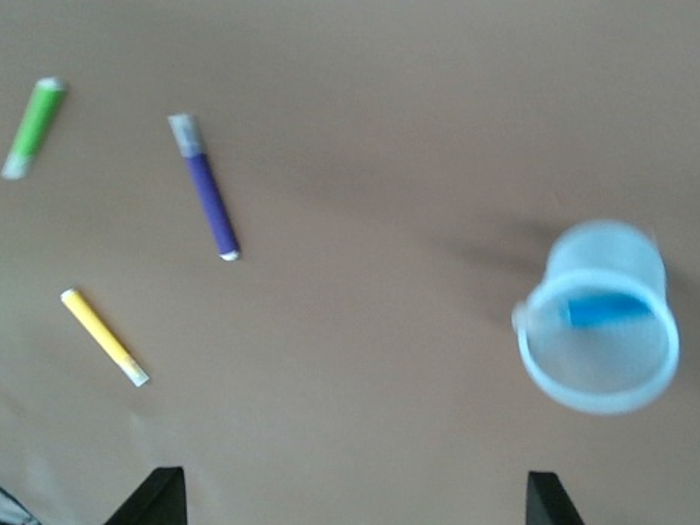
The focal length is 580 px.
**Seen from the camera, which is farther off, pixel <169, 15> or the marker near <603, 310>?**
Pixel <169, 15> lies farther out.

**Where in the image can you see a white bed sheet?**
I can't spot any white bed sheet.

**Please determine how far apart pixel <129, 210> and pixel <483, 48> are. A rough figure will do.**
The distance is about 376 mm.

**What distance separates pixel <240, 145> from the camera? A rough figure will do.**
499 mm.

